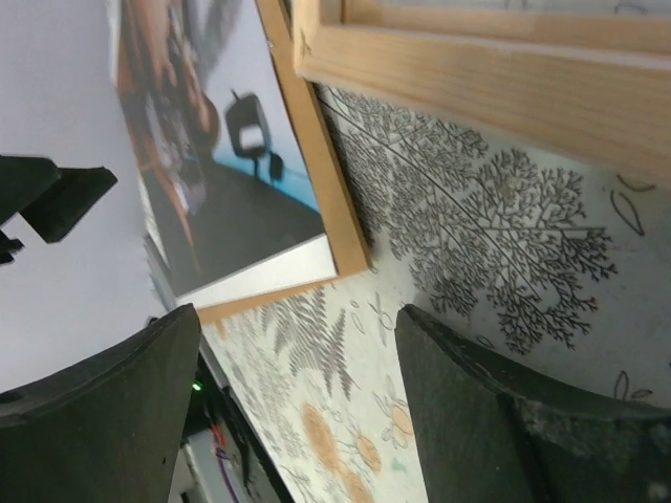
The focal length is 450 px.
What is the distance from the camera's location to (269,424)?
1.125 ft

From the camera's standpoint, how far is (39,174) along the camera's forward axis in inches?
9.57

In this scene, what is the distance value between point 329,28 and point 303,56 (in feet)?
0.05

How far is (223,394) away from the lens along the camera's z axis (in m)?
0.47

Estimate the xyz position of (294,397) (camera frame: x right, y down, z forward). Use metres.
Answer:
(-0.026, 0.092, 0.282)

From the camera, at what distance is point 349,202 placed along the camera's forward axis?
16.2 centimetres

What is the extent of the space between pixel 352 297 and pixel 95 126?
0.54m

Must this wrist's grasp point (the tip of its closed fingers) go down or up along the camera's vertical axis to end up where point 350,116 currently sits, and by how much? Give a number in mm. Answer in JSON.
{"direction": "up", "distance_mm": 66}

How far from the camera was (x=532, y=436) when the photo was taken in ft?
0.21

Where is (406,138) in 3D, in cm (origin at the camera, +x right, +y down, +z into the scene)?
(2.1, -3.3, 13.7)

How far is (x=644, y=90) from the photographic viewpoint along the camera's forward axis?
0.07 m

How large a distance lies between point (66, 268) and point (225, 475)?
15.07 inches

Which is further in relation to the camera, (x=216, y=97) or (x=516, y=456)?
(x=216, y=97)

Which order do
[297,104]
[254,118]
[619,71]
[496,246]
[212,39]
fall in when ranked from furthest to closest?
[212,39], [254,118], [297,104], [496,246], [619,71]

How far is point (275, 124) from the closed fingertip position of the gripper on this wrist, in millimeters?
87

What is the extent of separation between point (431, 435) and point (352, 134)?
99mm

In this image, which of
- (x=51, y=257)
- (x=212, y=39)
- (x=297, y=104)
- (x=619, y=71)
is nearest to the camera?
(x=619, y=71)

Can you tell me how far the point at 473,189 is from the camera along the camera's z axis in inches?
4.73

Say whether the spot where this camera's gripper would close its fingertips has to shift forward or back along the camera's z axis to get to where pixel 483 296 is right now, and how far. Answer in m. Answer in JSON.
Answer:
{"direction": "back", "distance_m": 0.022}

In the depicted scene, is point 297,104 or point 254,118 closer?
point 297,104

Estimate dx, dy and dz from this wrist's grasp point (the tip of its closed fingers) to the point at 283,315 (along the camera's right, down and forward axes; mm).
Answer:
(-17, 17, 111)

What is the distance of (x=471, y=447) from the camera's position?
0.279 ft

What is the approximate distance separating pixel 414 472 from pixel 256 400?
0.21 meters

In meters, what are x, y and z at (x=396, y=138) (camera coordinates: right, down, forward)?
(0.018, -0.034, 0.140)

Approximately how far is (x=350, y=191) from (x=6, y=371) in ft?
2.49

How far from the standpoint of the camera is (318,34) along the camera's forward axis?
125mm
